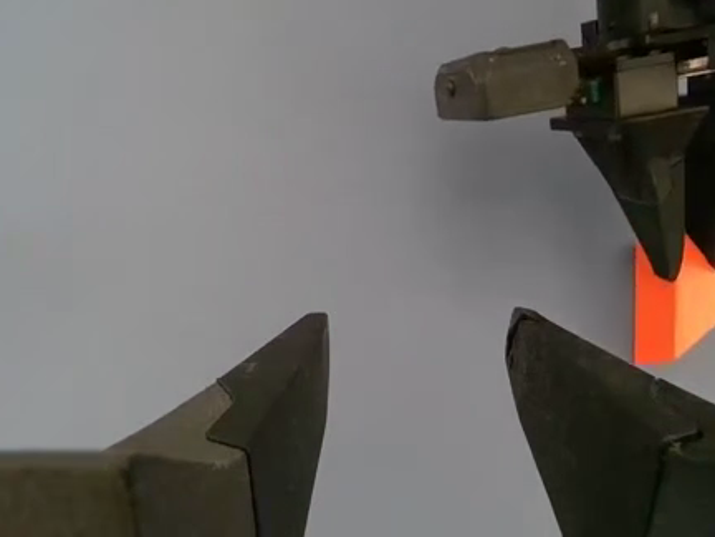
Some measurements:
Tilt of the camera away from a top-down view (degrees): 17°
